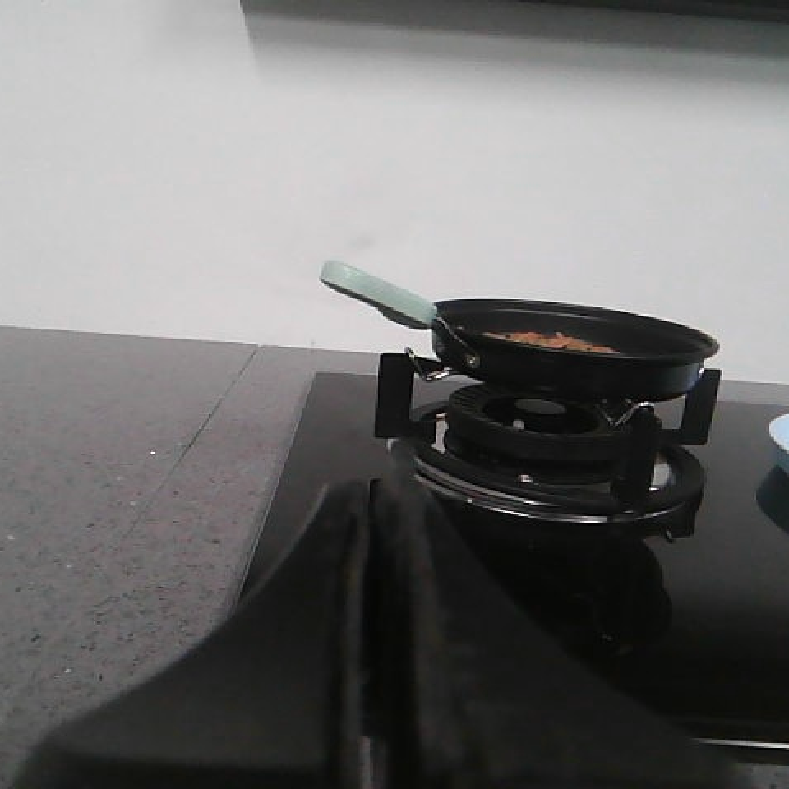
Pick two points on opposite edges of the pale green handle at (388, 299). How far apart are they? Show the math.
Real span ≈ 6.1 cm
Opposite edges: (322, 266), (432, 321)
Span in pixels = √((432 - 322)² + (321 - 266)²) = 123 px
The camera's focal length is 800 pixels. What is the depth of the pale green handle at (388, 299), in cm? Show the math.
Depth = focal length × real span / span in pixels = 800 × 6.1 / 123 = 39.7 cm
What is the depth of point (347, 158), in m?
0.708
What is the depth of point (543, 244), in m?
0.729
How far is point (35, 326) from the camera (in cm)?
74.9
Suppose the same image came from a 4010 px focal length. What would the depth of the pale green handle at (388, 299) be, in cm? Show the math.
Depth = focal length × real span / span in pixels = 4010 × 6.1 / 123 = 198.9 cm
